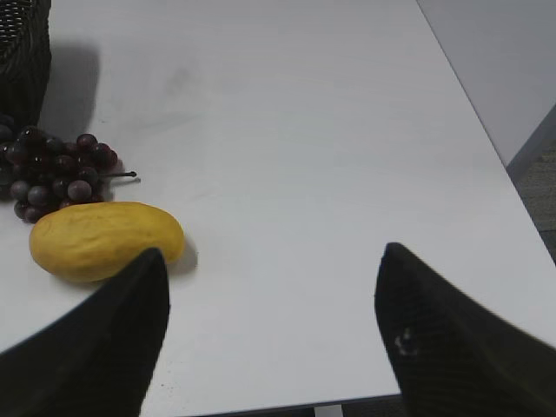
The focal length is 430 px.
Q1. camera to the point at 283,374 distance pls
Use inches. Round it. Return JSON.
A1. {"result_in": 13}

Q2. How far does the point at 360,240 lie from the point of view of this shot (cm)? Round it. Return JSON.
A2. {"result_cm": 39}

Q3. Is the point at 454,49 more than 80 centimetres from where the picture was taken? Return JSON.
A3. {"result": false}

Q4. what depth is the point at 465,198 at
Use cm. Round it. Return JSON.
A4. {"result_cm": 42}

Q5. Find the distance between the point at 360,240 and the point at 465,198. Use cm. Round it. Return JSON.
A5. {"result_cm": 12}

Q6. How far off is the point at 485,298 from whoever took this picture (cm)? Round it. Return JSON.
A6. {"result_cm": 35}

